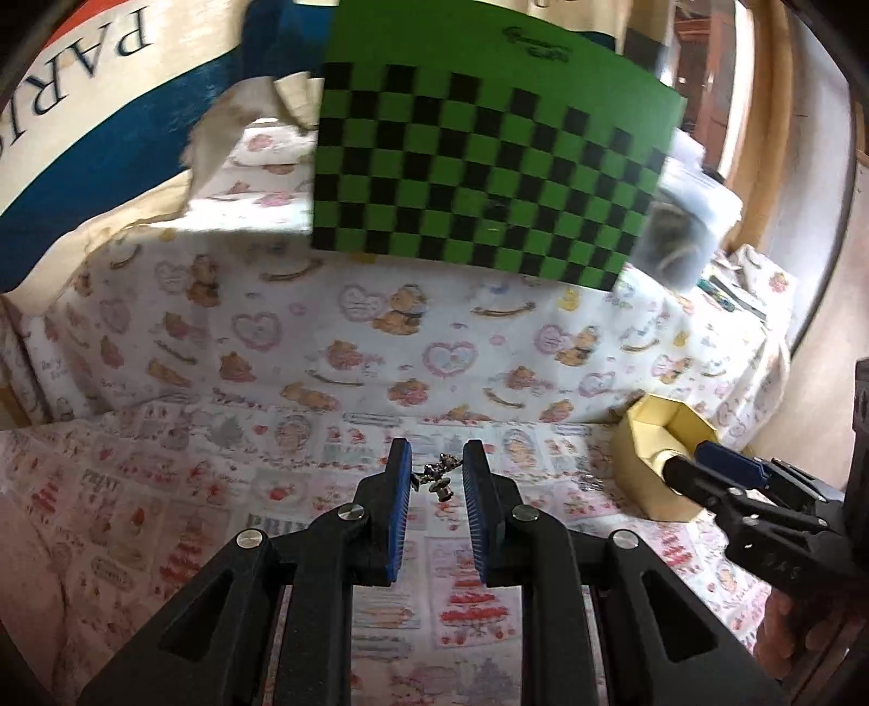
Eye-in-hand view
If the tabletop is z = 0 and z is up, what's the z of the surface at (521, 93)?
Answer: Its height is 223 mm.
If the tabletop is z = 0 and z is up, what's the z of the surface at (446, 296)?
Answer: It's 105 mm up.
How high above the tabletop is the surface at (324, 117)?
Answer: It's 198 mm up.
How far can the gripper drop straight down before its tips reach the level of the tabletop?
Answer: The tips are 87 mm up.
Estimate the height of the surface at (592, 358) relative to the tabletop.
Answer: It's 73 mm up.
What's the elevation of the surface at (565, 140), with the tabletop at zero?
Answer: It's 208 mm up.
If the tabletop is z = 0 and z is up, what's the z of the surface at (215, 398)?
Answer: Its height is 0 mm.
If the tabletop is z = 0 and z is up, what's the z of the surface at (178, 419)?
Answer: Its height is 0 mm.
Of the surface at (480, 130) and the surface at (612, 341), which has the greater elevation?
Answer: The surface at (480, 130) is higher.
